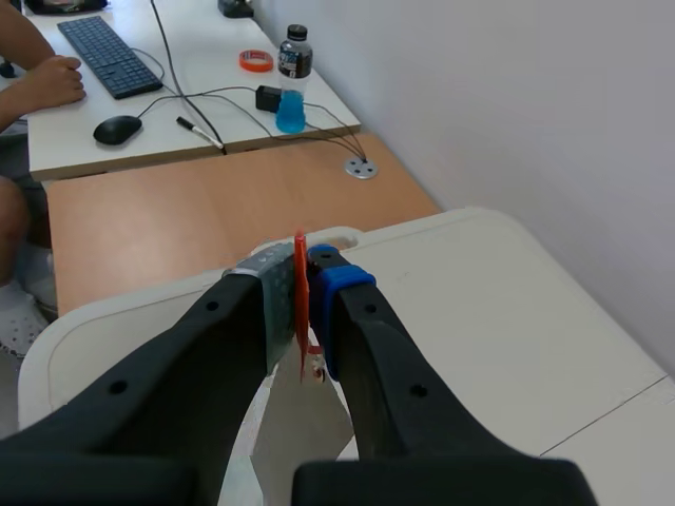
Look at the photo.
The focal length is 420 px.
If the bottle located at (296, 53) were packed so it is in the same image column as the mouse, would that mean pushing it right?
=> no
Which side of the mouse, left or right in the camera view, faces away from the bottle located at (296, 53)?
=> left
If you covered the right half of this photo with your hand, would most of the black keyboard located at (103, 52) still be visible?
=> yes
